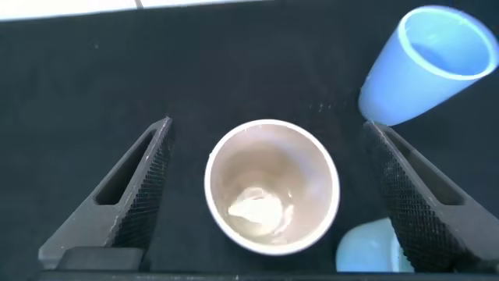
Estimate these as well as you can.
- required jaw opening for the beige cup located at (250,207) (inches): 3.0
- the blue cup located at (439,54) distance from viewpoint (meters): 0.233
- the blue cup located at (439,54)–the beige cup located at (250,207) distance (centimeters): 22.6
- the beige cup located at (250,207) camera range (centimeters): 22.6
